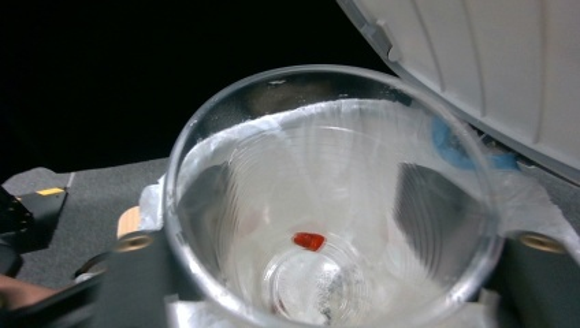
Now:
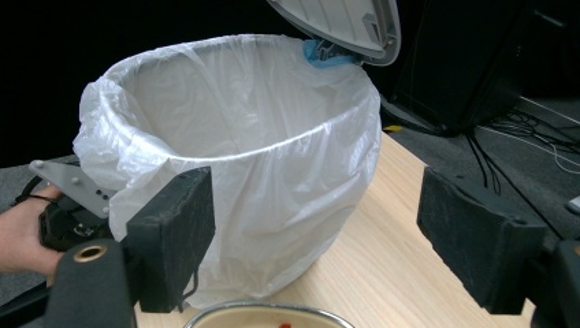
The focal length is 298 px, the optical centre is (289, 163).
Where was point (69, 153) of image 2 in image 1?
[149, 160]
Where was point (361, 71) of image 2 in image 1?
[539, 190]
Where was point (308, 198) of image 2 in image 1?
out of view
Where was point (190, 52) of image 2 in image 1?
[275, 128]
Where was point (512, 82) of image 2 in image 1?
out of view
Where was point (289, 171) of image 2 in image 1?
out of view
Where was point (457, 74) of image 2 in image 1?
out of view
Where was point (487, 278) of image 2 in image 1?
on the gripper
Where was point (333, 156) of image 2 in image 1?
out of view
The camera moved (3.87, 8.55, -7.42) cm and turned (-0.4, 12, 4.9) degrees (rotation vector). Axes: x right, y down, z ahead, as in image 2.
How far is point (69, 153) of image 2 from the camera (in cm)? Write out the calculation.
In image 1: (149, 160)
Lens distortion: small
Corrected for the turn = (149, 160) rotated by (0.4, -12, -4.9) degrees = (63, 174)
Parallax in y = 174 - 153 = 21 px
Pixels from centre = 174 - 163 = 11 px
Depth = (focal length * move down - pixels from centre * move ahead) / parallax = (298 * 8.55 - 11 * (-7.42)) / 21 = (2547.9 - (-81.62)) / 21 = 2629.52 / 21 = 125.2 cm
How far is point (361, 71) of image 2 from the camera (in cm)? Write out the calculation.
In image 1: (539, 190)
Lens distortion: small
Corrected for the turn = (539, 190) rotated by (0.4, -12, -4.9) degrees = (448, 168)
Parallax in y = 168 - 71 = 97 px
Pixels from centre = 168 - 163 = 5 px
Depth = (focal length * move down - pixels from centre * move ahead) / parallax = (298 * 8.55 - 5 * (-7.42)) / 97 = (2547.9 - (-37.1)) / 97 = 2585 / 97 = 26.6 cm
